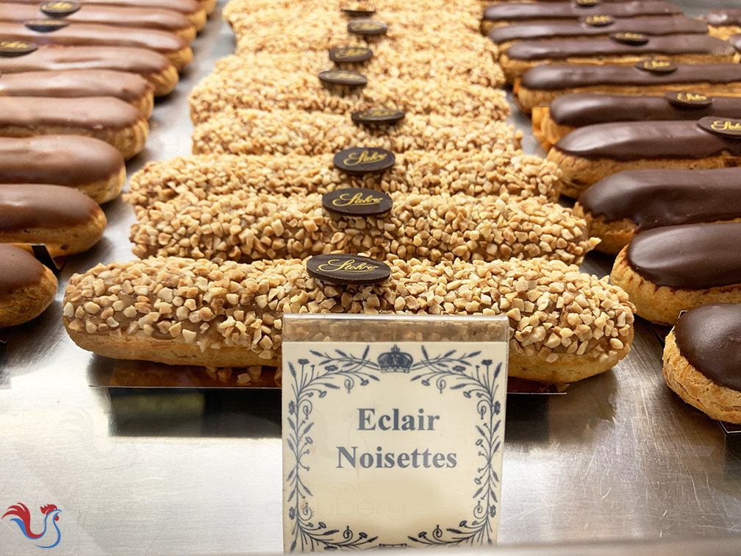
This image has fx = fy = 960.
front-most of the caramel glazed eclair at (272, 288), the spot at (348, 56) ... The caramel glazed eclair at (272, 288).
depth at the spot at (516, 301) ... 0.248 m.
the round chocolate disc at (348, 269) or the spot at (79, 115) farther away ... The spot at (79, 115).
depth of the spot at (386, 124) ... 0.325 m.
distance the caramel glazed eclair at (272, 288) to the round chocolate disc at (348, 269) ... 0.021 m.
